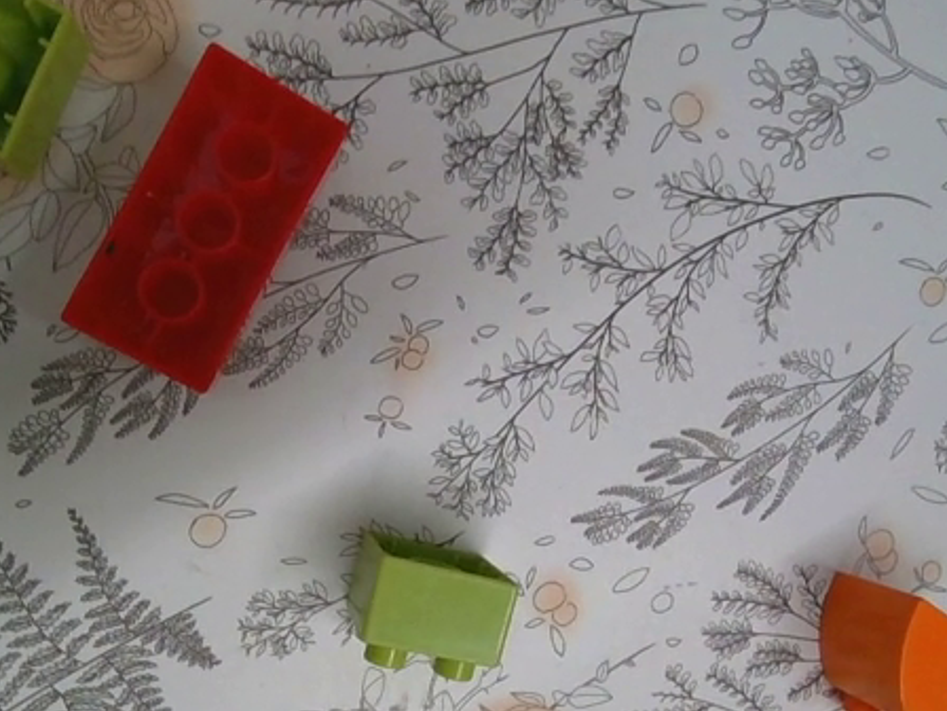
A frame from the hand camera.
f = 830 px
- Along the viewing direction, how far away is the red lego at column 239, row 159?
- Approx. 16.8 centimeters.
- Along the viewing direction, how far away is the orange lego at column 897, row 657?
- Approx. 20.5 centimeters.
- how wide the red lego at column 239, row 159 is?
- Approx. 3.1 centimeters.
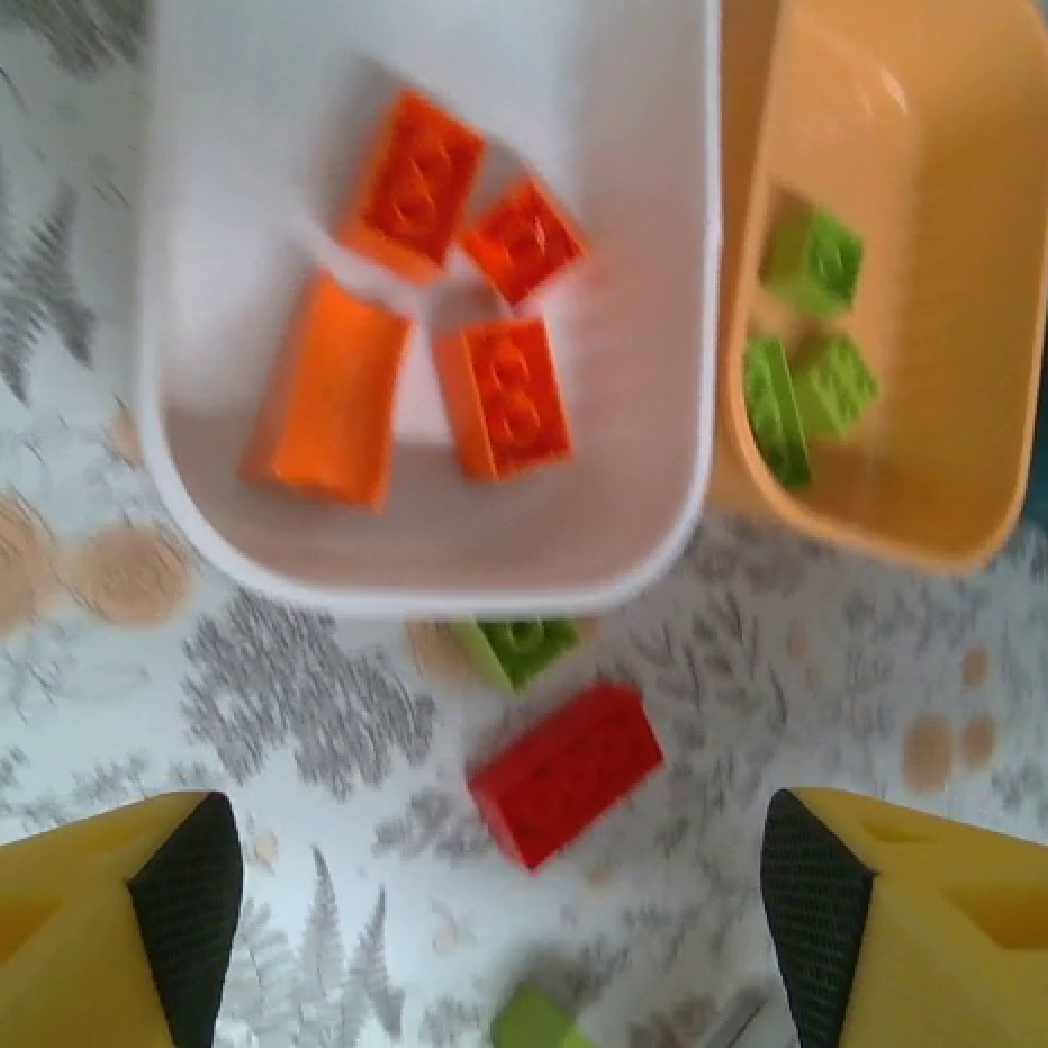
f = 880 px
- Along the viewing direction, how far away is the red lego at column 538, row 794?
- Approx. 28.6 centimeters.
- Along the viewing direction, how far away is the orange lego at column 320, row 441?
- Approx. 24.3 centimeters.
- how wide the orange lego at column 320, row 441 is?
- Approx. 3.5 centimeters.
